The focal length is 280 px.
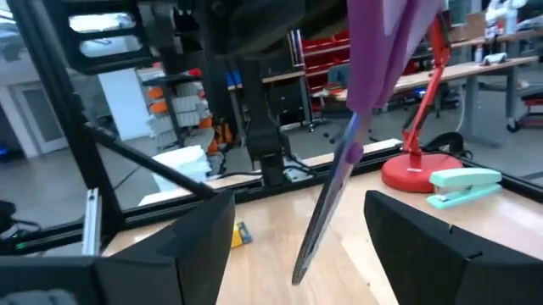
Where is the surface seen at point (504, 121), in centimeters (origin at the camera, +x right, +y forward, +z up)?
(254.5, 298.7, 35.8)

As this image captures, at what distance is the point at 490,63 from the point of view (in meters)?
2.46

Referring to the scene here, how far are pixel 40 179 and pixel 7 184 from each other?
0.54 m

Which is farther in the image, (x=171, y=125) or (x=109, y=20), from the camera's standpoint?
(x=171, y=125)

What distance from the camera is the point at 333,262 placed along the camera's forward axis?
0.38 metres

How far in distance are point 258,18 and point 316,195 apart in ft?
1.63

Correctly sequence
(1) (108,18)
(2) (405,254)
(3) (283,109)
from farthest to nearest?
(3) (283,109) > (1) (108,18) > (2) (405,254)

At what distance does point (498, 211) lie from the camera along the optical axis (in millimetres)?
406

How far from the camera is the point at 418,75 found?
260.5 cm

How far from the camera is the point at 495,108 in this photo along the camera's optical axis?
3.19 meters

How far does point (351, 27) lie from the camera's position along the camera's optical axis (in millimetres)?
87

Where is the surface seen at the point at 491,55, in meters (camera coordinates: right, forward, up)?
(2.055, 2.554, 0.929)

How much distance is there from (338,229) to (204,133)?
263.4cm

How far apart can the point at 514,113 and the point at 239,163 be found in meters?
2.93

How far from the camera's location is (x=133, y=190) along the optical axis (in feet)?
9.99

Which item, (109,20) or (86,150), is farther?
(86,150)

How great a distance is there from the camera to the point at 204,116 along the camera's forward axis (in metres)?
2.59

